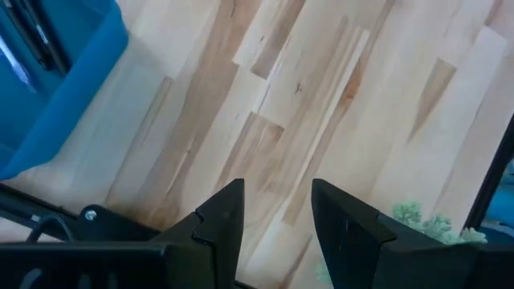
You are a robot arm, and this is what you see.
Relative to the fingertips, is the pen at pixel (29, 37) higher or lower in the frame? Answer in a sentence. The pen at pixel (29, 37) is higher in the frame.
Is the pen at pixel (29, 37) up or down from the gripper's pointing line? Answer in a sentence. In the gripper's frame, the vertical direction toward the pen at pixel (29, 37) is up.
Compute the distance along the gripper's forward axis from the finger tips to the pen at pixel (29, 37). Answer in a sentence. In the gripper's forward direction, the gap from the tips to the pen at pixel (29, 37) measures 179 mm.
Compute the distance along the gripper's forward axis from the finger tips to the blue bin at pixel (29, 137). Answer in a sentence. In the gripper's forward direction, the gap from the tips to the blue bin at pixel (29, 137) measures 94 mm.
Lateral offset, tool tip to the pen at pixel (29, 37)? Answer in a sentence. Laterally, the pen at pixel (29, 37) lies away from the gripper tips by 238 mm left.
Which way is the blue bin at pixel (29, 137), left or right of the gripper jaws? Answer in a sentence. For alignment with the blue bin at pixel (29, 137), the direction of travel is left.
